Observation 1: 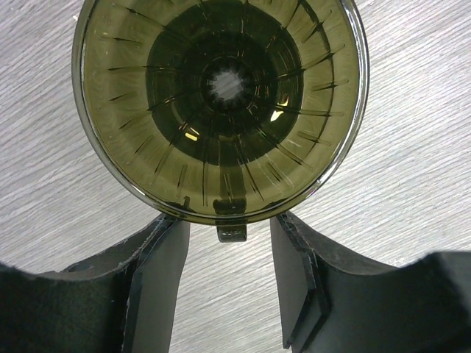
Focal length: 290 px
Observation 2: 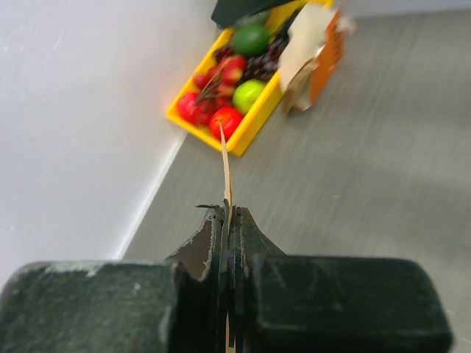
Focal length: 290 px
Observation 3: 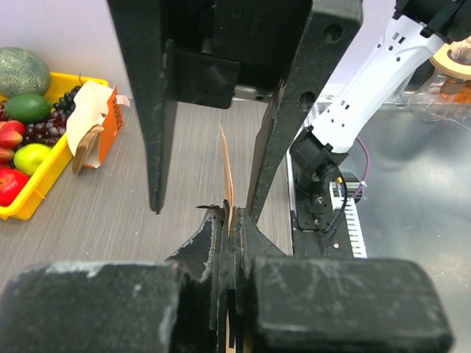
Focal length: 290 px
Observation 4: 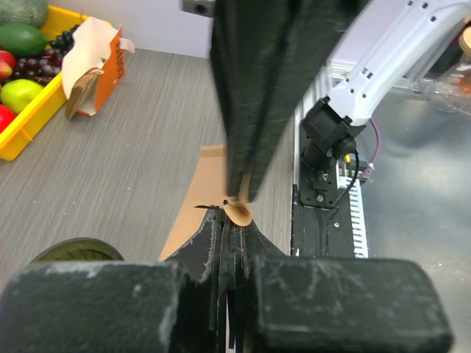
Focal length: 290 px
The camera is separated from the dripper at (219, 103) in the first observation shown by 17.3 centimeters.
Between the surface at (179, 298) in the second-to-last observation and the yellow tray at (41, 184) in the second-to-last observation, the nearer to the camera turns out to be the surface at (179, 298) in the second-to-last observation.
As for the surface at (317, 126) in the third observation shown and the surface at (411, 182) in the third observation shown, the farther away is the surface at (411, 182) in the third observation shown.
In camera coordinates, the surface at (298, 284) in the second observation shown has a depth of 3.2 centimeters.
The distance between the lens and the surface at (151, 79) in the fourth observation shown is 64.4 centimeters.
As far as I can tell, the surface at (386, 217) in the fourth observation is 51.6 centimeters from the camera.
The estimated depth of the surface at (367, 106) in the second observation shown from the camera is 49.5 centimeters.
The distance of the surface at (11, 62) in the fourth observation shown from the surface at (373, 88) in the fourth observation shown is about 63.1 centimeters.
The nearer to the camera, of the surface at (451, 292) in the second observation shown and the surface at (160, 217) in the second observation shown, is the surface at (451, 292) in the second observation shown.
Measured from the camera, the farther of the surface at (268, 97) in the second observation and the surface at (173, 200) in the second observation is the surface at (173, 200) in the second observation.
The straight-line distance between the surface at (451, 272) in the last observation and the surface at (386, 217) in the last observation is 12.9 centimeters.
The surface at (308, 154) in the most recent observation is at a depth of 52.9 centimeters.
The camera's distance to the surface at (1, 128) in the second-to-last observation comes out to 57.3 centimeters.
